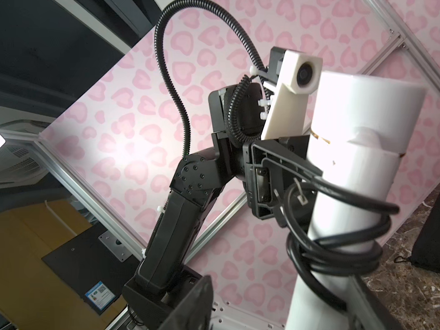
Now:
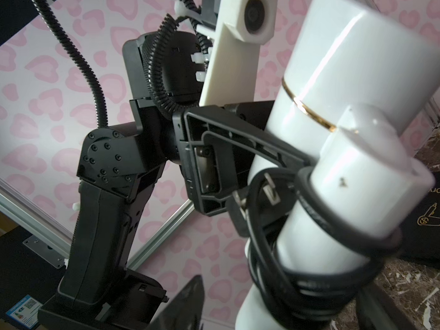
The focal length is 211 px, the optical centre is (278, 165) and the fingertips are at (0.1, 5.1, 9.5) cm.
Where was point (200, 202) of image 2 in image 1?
[257, 208]
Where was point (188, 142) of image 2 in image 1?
[252, 165]
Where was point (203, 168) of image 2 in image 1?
[261, 184]
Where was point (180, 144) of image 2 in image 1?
[246, 166]
